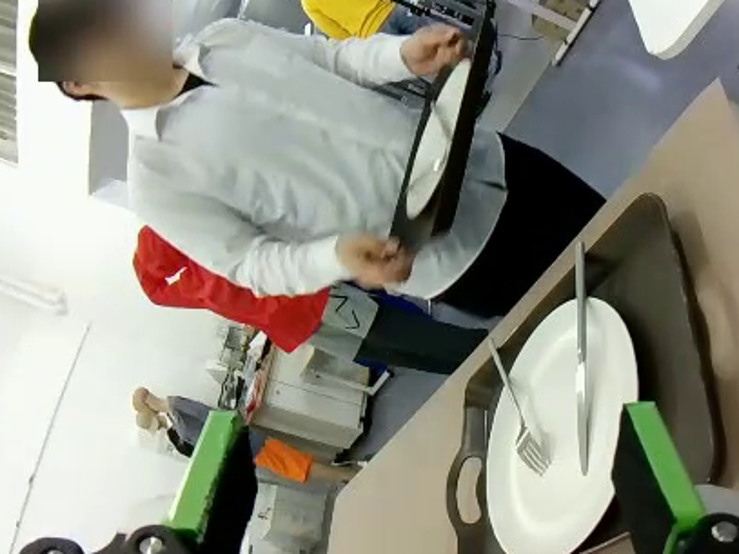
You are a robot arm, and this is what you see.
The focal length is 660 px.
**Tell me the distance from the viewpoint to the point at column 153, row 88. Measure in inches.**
about 38.0in

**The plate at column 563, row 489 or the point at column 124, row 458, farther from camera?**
the point at column 124, row 458

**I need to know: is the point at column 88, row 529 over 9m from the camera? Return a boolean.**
false

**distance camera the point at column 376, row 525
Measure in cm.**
about 105.8cm

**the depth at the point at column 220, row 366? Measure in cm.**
about 504.6cm

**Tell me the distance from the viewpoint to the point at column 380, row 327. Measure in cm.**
about 278.1cm

